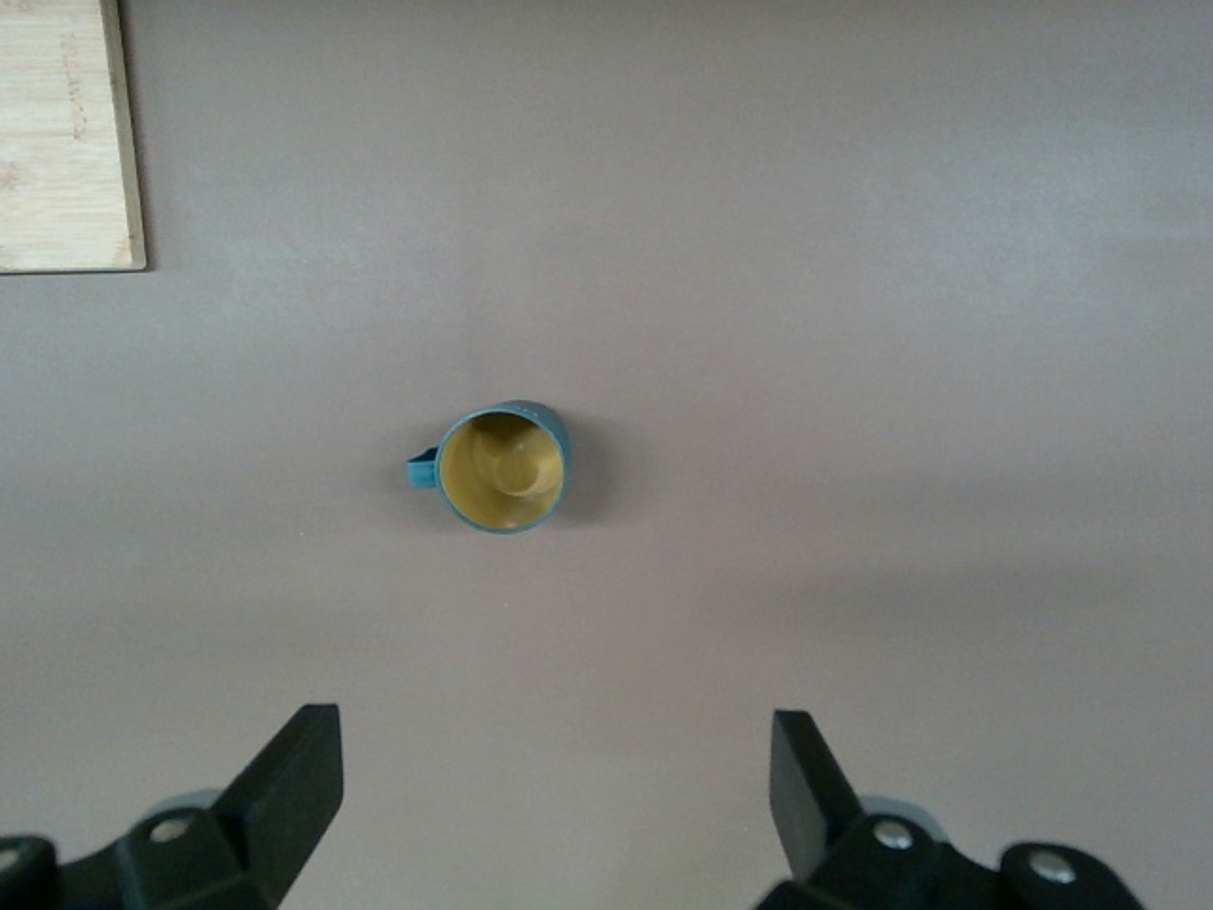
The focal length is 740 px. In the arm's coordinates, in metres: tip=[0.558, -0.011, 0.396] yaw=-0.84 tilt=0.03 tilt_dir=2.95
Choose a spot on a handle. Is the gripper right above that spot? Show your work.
Handle: at (423, 469)
Where the gripper would land: (605, 466)
Offset right in the picture ≈ -0.118 m
Offset up in the picture ≈ 0.011 m
Picture right, in the arm's axes = (cos(yaw), sin(yaw)) = (cos(-0.84), sin(-0.84)) = (0.667, -0.745)
Picture up, in the arm's axes = (-sin(yaw), cos(yaw)) = (0.745, 0.667)
Move = offset right × picture right + offset up × picture up = -0.118 × (0.667, -0.745) + 0.011 × (0.745, 0.667) = (-0.071, 0.095) m
New position = tip + move = (0.558, -0.011) + (-0.071, 0.095) = (0.487, 0.084) m
Length of the move = √((-0.071)² + 0.095²) = 0.119 m
Lined up (within 0.02 m)? 0.119 ≥ 0.02, so no
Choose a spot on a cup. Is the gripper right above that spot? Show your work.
Cup: at (499, 465)
Where the gripper would land: (605, 466)
Offset right in the picture ≈ -0.080 m
Offset up in the picture ≈ 0.002 m
Picture right, in the arm's axes = (cos(yaw), sin(yaw)) = (cos(-0.84), sin(-0.84)) = (0.667, -0.745)
Picture up, in the arm's axes = (-sin(yaw), cos(yaw)) = (0.745, 0.667)
Move = offset right × picture right + offset up × picture up = -0.080 × (0.667, -0.745) + 0.002 × (0.745, 0.667) = (-0.052, 0.061) m
New position = tip + move = (0.558, -0.011) + (-0.052, 0.061) = (0.506, 0.050) m
Length of the move = √((-0.052)² + 0.061²) = 0.080 m
Lined up (within 0.02 m)? 0.080 ≥ 0.02, so no
